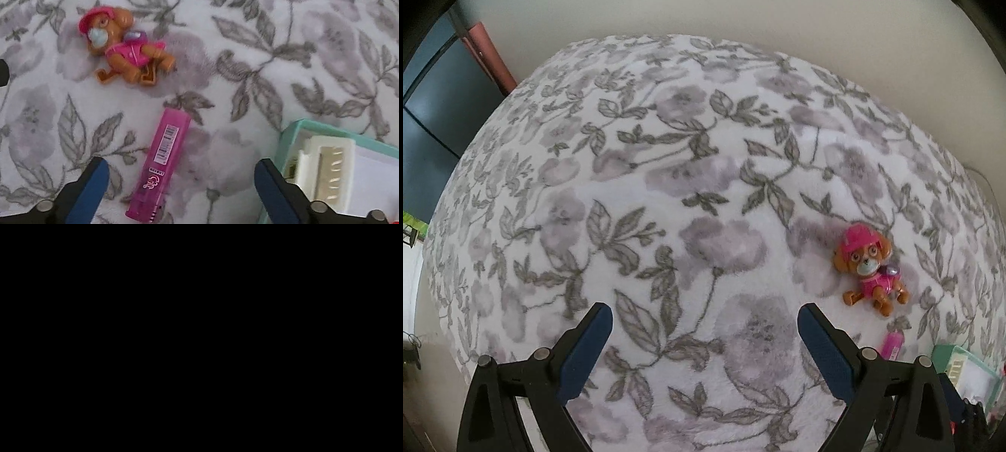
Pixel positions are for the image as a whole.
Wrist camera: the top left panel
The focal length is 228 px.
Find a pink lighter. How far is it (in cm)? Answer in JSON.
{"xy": [159, 165], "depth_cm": 14.3}
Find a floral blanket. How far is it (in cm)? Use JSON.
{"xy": [250, 15], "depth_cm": 19.4}
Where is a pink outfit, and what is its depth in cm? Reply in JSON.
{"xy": [126, 52], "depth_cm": 16.1}
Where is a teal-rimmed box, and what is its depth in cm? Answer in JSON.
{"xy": [290, 133], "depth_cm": 12.8}
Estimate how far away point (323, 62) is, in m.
0.17
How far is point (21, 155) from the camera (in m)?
0.16
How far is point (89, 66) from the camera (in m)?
0.18
